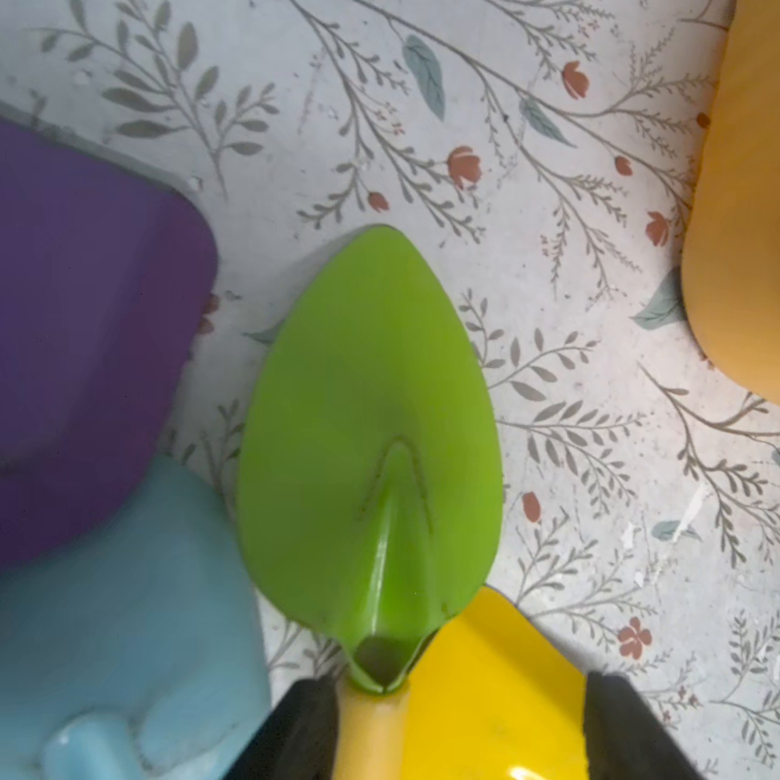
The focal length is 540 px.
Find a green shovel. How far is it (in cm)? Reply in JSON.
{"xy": [370, 454], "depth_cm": 13.2}
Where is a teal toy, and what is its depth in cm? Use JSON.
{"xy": [93, 701], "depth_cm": 11.4}
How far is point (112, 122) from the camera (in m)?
0.130
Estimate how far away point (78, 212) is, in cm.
11.9
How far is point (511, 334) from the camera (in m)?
0.172
